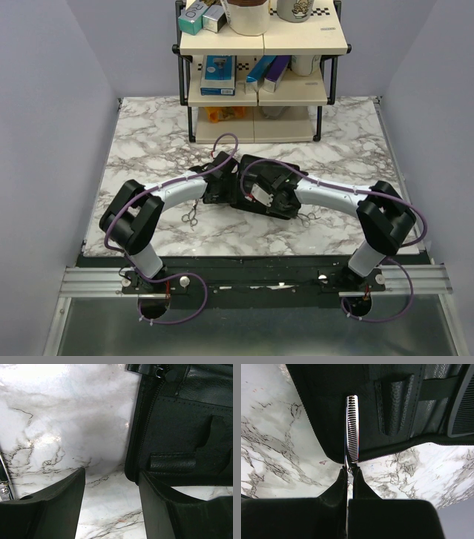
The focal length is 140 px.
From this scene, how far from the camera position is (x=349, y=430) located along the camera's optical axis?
0.408 feet

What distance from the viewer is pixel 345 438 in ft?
0.420

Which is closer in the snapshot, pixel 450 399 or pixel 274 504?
pixel 274 504

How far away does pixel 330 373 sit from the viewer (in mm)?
92

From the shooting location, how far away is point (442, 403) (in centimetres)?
13.1

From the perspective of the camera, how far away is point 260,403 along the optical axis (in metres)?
0.102

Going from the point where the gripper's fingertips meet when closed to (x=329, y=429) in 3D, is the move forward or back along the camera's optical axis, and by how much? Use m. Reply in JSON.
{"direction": "back", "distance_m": 0.020}

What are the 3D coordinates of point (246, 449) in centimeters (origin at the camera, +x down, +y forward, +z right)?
(-0.2, 12.8, -10.1)

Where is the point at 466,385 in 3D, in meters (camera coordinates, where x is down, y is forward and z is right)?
(-0.056, 0.118, 0.090)

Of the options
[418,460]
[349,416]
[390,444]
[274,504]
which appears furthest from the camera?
[418,460]

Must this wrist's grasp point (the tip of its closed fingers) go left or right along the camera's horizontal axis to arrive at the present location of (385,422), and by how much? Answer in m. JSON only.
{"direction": "right", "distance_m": 0.032}

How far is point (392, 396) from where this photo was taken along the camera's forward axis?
0.112 metres

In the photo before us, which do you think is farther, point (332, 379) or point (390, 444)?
point (390, 444)

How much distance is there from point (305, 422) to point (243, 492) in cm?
12.7

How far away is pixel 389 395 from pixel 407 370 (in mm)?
21

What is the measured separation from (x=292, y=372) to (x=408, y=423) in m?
0.108

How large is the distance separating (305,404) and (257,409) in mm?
35

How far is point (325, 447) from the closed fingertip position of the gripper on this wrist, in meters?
0.037

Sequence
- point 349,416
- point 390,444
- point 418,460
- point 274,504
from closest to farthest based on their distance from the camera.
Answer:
1. point 274,504
2. point 349,416
3. point 390,444
4. point 418,460

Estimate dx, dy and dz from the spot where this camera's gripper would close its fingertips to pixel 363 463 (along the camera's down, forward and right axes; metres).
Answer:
(-0.006, 0.033, 0.012)

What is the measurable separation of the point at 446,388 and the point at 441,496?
0.326 metres

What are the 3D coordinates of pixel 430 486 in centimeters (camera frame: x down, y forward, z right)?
(7.0, 29.3, 14.9)

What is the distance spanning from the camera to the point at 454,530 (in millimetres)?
434

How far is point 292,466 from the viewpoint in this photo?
0.157 metres

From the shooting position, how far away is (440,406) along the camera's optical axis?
0.437 feet

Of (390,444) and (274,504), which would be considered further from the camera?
(390,444)

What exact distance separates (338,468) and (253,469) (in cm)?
9.0
